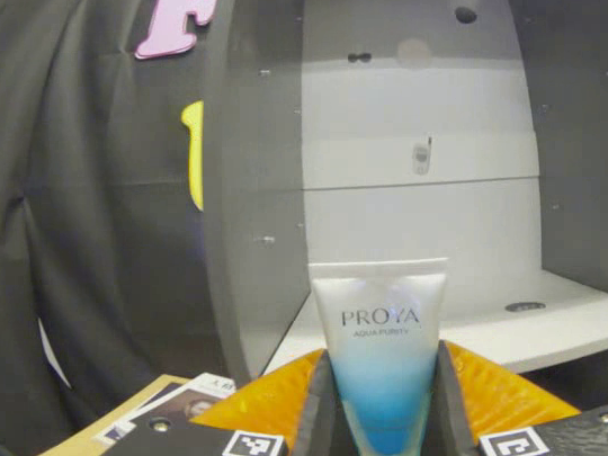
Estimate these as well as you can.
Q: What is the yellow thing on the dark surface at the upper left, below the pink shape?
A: It is a curved, elongated yellow cutout that looks like part of a letter.
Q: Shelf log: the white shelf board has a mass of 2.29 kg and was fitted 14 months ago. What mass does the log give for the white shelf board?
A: The log gives the white shelf board a mass of 2.29 kg.
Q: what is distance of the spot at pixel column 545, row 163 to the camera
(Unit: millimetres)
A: 449 mm
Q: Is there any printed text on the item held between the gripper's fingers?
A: Yes, there is brand lettering printed on it.
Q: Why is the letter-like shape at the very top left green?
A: It isn't green; that shape is pink.
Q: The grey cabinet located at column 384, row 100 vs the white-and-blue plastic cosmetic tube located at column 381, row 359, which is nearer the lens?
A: the white-and-blue plastic cosmetic tube
